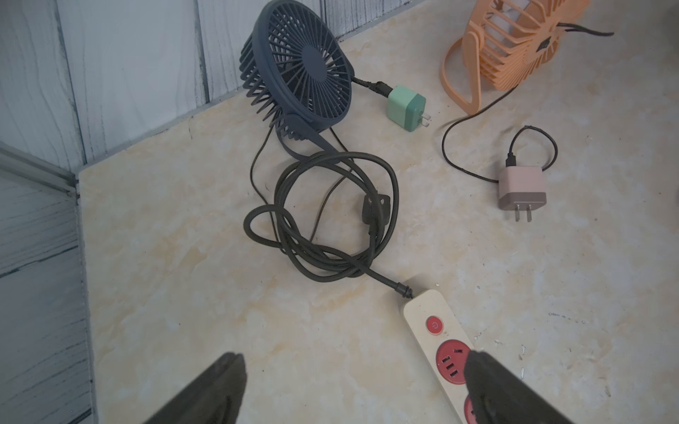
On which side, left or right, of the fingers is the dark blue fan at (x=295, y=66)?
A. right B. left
B
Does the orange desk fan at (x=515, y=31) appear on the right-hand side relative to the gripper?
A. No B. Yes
B
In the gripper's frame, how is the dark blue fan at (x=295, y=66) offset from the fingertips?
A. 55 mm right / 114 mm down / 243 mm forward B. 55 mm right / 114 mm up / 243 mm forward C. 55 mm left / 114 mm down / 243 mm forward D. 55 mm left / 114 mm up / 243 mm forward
D
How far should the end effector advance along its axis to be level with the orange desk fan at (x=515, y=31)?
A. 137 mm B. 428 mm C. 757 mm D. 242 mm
D
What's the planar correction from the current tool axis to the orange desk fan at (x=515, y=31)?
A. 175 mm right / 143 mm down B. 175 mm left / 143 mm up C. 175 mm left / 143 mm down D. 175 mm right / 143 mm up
D
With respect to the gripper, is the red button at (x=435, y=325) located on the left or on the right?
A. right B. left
A
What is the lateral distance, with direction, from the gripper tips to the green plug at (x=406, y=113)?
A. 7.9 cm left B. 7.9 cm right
B
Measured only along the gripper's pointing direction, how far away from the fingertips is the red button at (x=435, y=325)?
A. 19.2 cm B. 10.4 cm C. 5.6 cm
B
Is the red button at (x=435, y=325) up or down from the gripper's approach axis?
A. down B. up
A
